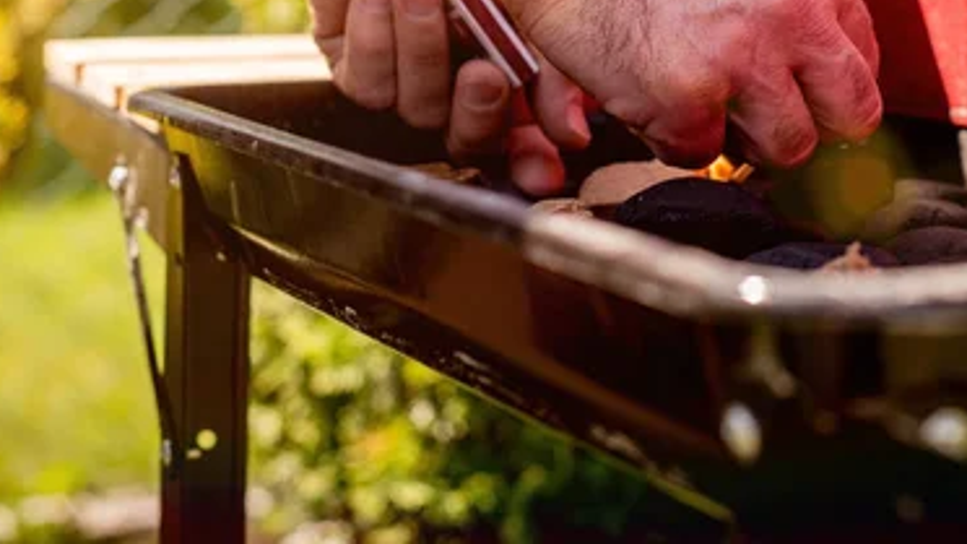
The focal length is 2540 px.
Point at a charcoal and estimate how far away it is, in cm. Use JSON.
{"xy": [708, 217], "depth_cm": 68.8}
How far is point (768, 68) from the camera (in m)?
0.70
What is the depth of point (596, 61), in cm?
70.3
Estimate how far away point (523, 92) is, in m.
0.81
